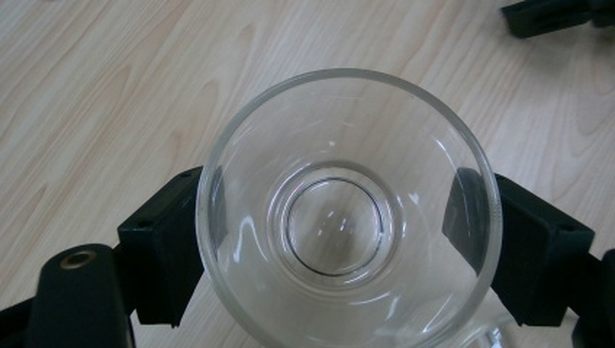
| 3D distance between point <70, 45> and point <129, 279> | 0.24 meters |
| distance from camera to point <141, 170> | 0.20 meters |
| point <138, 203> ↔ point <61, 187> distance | 0.06 meters |
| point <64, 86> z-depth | 0.23 meters |
